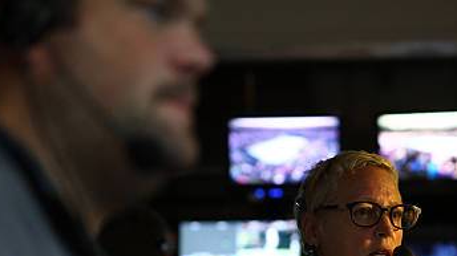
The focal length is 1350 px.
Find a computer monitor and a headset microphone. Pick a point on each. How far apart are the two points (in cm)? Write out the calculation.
Computer monitor: pixel (233, 254), depth ≈ 373.2 cm
Headset microphone: pixel (128, 135), depth ≈ 122.5 cm
Difference in the image plane ≈ 18.0 cm
Depth difference = 373.2 - 122.5 = 250.7 cm
Distance = √(difference in the image plane² + depth difference²) = √(18.0² + 250.7²) = 251.3 cm
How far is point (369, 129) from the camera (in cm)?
376.7
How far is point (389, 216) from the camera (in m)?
2.228
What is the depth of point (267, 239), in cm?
372.3
